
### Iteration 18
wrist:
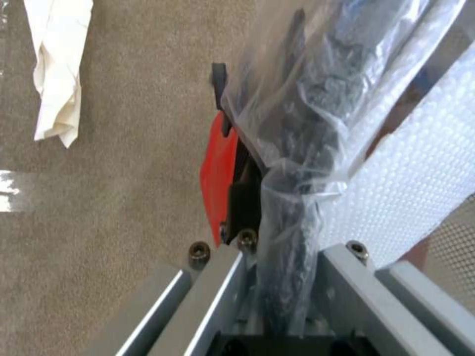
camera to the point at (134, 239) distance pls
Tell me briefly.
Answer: Somewhere near 39.9 cm.
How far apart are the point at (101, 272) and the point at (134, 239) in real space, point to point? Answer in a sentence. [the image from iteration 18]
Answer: It's about 6.0 cm.

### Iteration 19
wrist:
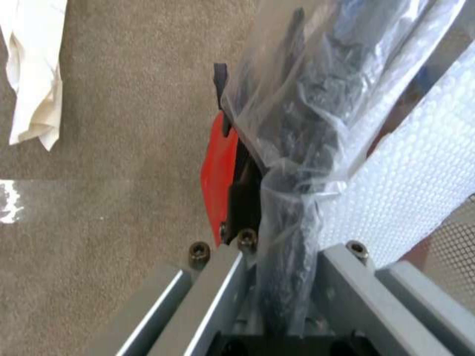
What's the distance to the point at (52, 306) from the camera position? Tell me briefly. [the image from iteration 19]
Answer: Around 33.2 cm.
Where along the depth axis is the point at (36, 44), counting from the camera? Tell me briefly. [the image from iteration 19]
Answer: Approximately 31.3 cm.
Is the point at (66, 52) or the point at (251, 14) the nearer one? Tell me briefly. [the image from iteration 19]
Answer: The point at (66, 52), by the look of it.
